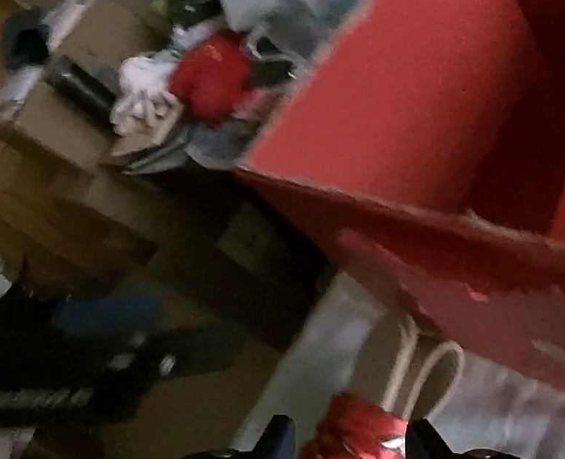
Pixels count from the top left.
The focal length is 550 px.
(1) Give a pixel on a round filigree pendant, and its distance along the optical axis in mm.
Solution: not in frame
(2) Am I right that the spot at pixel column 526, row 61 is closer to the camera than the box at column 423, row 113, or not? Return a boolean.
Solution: false
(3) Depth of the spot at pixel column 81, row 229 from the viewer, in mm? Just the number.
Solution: 2512
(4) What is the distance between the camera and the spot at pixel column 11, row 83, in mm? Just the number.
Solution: 1100
